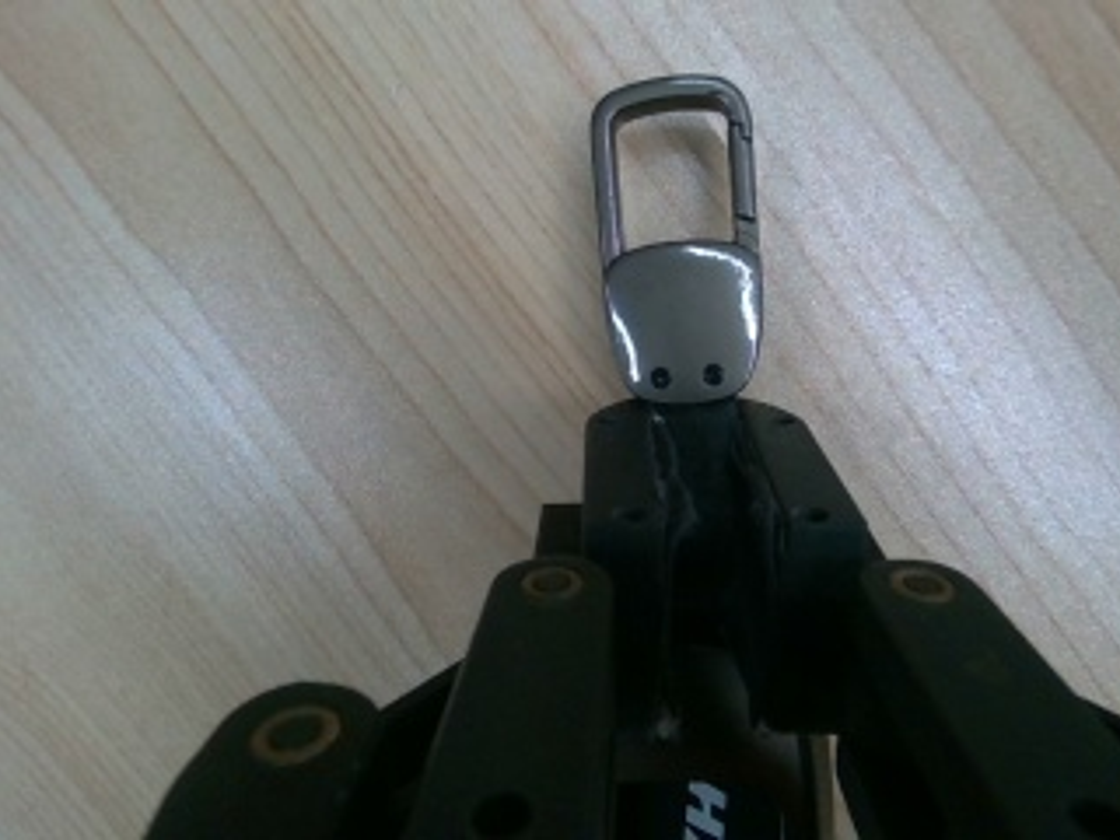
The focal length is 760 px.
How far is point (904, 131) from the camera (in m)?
0.11
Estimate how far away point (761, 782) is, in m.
0.08
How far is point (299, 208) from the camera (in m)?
0.11
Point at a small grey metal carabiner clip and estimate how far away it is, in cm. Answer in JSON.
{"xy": [680, 285], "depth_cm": 8.5}
